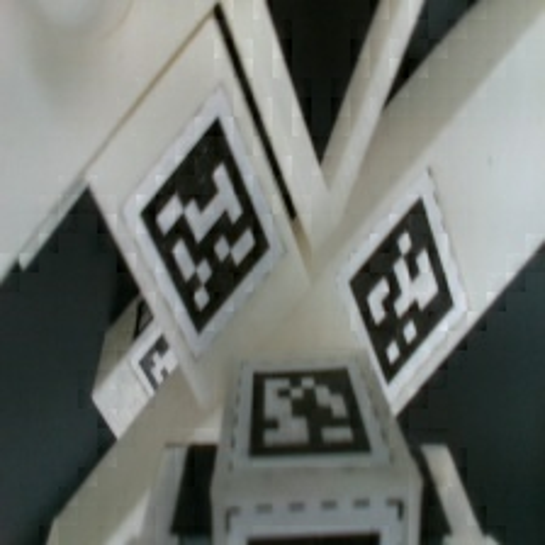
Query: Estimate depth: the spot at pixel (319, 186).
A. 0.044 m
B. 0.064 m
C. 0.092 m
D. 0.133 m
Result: C
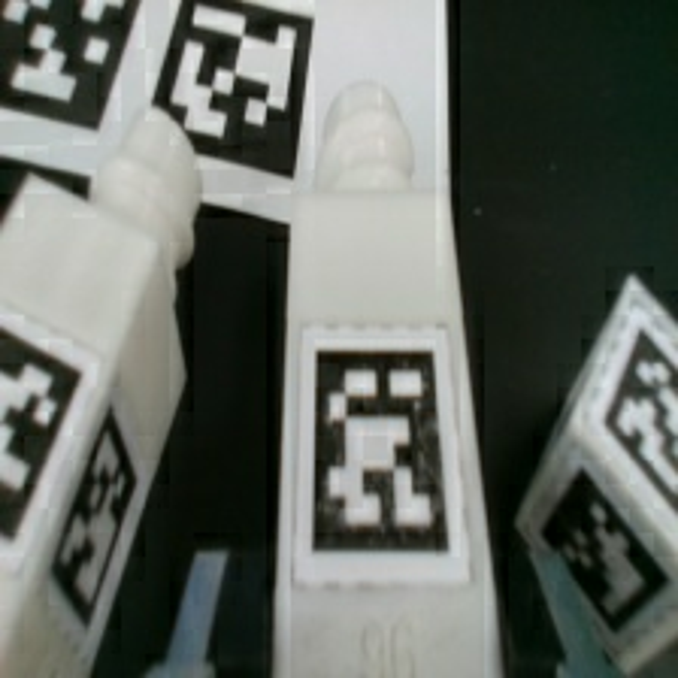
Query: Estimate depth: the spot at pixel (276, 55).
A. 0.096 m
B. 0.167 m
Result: B
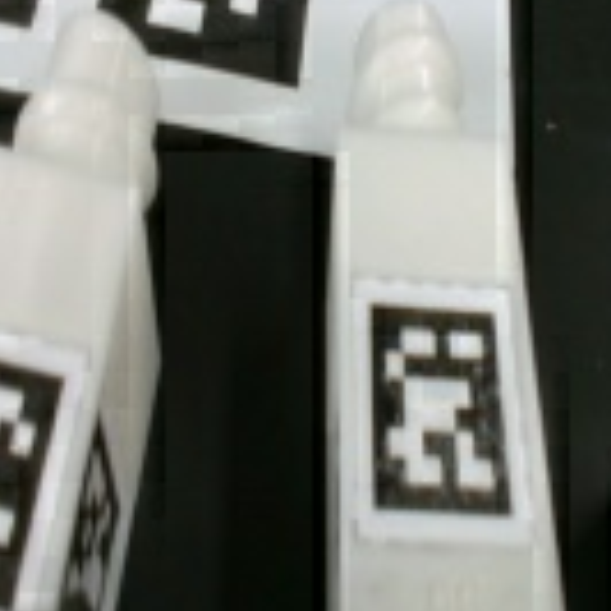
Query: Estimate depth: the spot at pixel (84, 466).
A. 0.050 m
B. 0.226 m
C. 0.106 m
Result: C
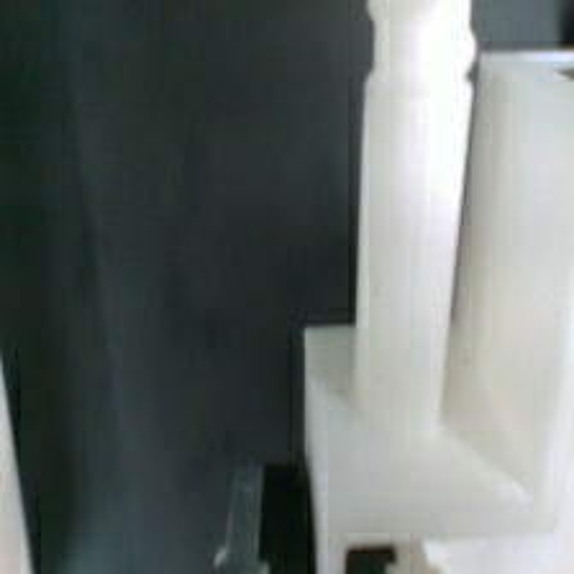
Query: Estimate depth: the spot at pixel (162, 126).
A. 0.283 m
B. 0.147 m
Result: B
